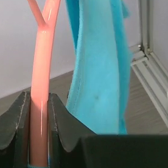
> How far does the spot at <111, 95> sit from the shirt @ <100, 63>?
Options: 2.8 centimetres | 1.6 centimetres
2.8 centimetres
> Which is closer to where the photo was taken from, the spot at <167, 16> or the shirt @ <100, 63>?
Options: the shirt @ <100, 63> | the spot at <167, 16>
the shirt @ <100, 63>
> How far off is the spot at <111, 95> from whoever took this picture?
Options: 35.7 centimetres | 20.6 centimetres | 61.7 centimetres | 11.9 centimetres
20.6 centimetres
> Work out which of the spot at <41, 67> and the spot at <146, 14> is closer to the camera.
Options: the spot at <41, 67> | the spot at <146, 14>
the spot at <41, 67>
